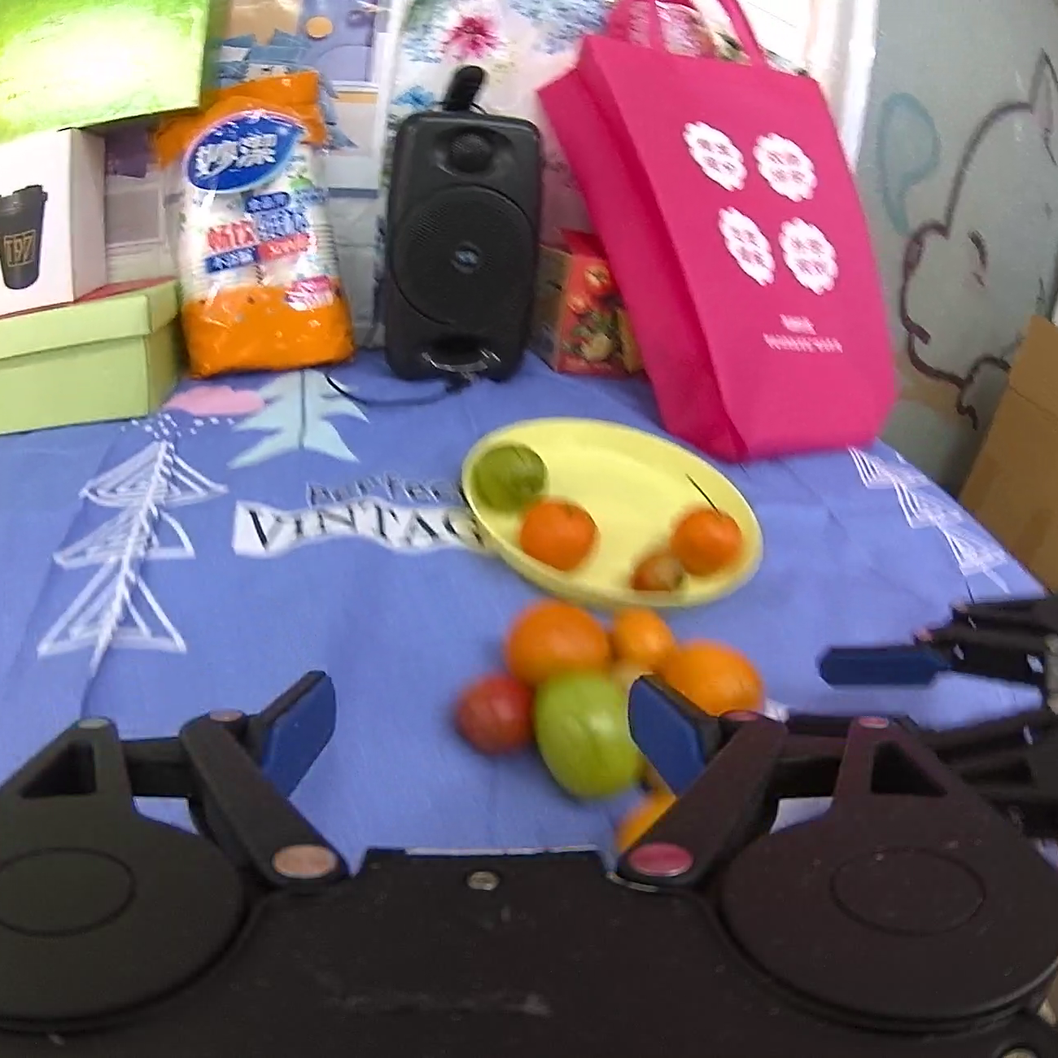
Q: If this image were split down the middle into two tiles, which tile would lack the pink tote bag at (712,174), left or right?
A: Left
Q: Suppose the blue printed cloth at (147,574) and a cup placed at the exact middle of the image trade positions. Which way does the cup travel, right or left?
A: Left
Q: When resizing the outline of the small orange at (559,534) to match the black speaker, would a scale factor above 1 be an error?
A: No
